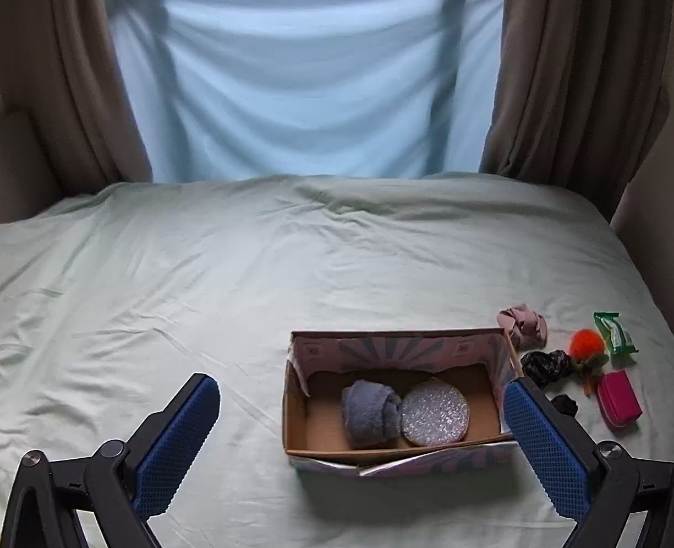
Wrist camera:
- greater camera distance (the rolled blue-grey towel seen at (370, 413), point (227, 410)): point (227, 410)
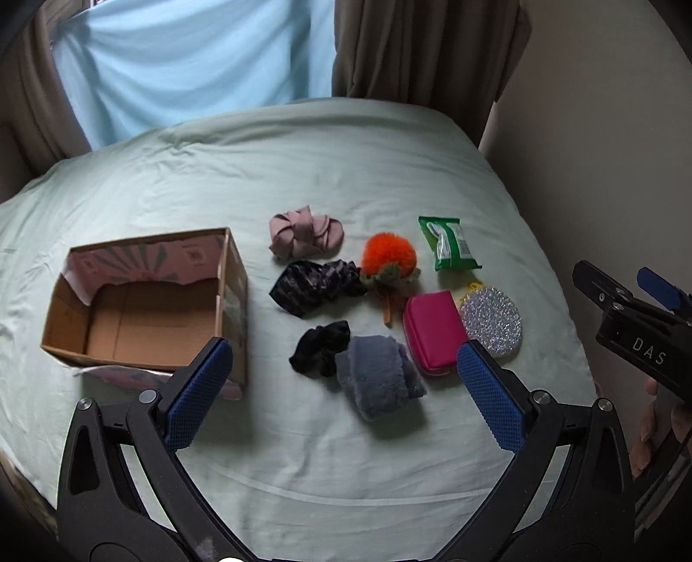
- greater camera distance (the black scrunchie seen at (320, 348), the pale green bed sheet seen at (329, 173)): the pale green bed sheet
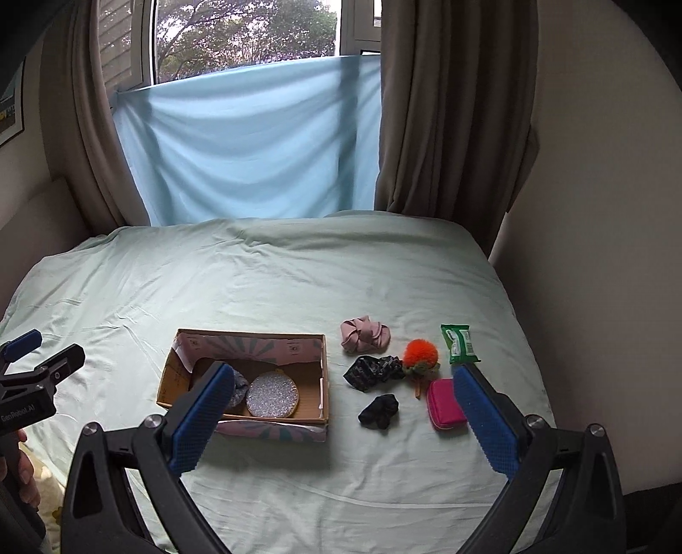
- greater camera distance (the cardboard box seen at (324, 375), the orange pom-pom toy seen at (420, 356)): the orange pom-pom toy
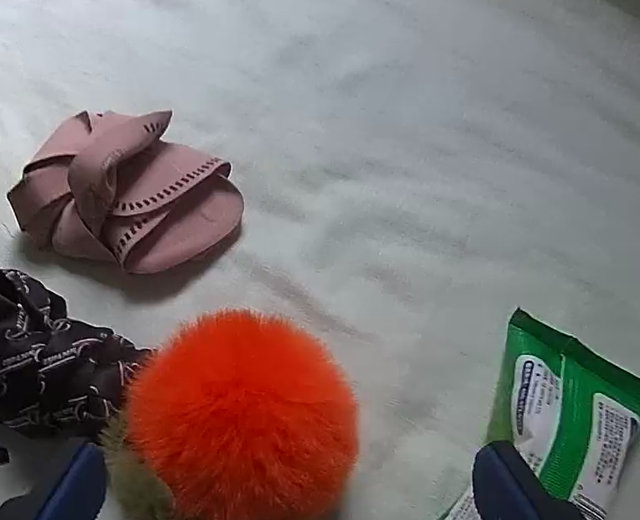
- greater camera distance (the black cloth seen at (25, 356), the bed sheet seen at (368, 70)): the bed sheet
